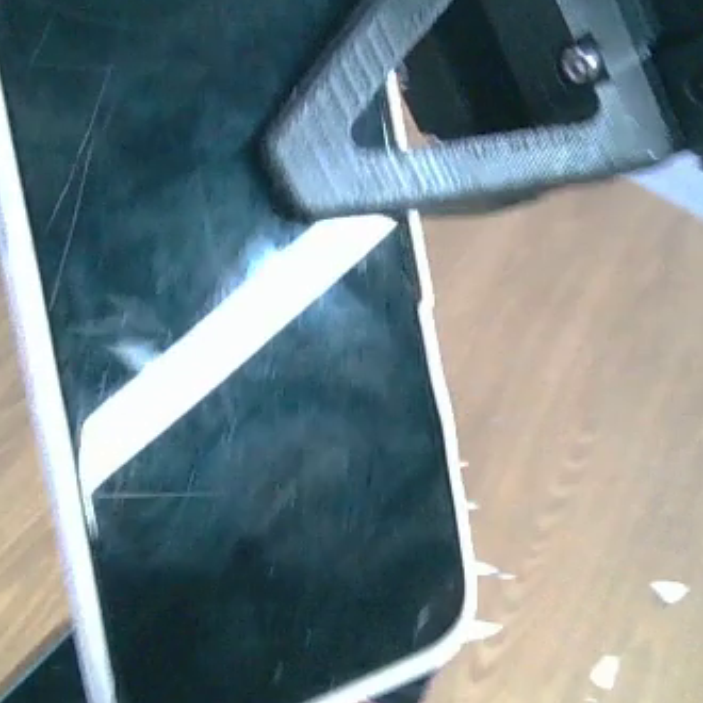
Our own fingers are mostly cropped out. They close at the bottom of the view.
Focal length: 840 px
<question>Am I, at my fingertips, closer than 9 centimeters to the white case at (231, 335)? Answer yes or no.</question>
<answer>yes</answer>
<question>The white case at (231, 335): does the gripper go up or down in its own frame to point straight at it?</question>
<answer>up</answer>
